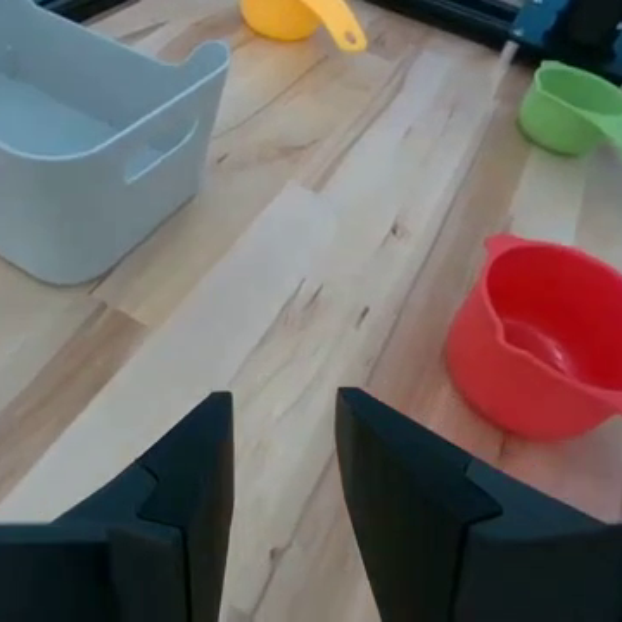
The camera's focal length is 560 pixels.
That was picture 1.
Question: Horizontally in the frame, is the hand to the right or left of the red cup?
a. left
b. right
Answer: a

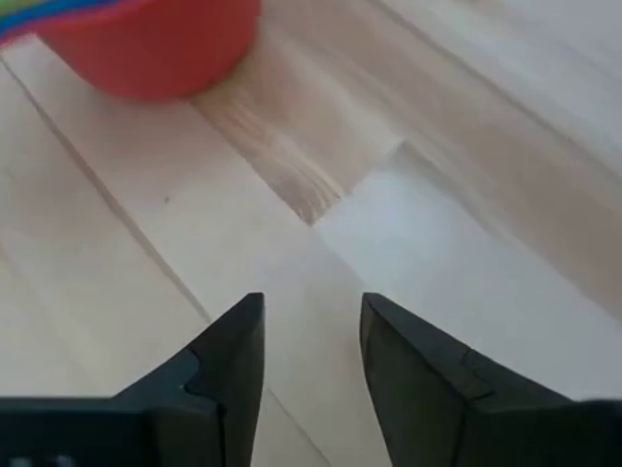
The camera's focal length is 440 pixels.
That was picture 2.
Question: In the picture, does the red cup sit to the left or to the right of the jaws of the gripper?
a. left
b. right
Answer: a

